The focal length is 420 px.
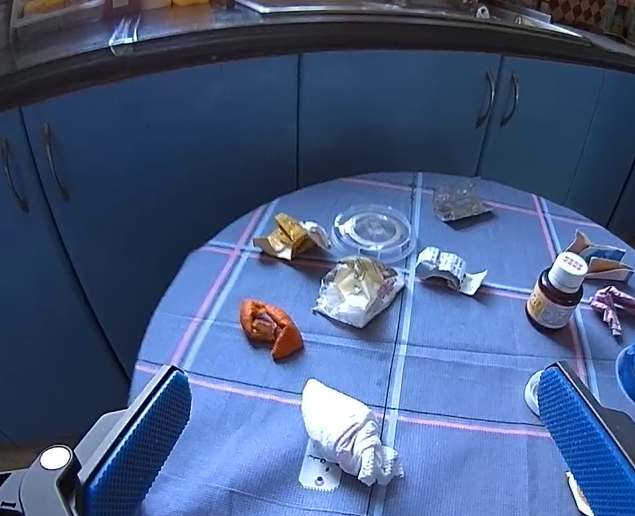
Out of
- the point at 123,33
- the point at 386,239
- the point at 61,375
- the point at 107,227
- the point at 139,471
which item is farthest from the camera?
the point at 61,375

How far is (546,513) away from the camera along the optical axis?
0.22 m

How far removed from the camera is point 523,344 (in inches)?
13.04

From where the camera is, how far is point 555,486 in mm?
230

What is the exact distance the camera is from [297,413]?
286 millimetres

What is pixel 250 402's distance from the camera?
0.29 m

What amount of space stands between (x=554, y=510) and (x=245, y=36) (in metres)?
0.57

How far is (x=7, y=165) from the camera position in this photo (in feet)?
1.42

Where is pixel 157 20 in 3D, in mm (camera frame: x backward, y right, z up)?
(-558, -263, 371)

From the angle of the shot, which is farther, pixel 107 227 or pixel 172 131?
pixel 107 227

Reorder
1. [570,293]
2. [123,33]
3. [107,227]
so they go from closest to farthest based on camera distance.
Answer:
[570,293], [123,33], [107,227]

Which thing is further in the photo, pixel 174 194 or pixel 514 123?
pixel 514 123

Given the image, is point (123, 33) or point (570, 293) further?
point (123, 33)

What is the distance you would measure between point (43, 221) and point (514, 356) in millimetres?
595

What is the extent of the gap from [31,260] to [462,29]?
2.450 ft

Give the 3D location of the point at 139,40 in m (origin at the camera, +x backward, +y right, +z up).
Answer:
(-0.430, -0.222, 0.258)

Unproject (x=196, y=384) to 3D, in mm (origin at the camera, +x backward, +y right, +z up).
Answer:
(-302, -93, -95)

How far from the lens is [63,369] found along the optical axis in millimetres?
678

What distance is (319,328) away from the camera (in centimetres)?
34.6

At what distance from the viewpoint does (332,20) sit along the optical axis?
1.661ft

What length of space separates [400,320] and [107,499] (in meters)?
0.31

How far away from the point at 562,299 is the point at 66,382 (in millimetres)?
829

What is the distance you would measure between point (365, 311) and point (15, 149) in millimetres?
473
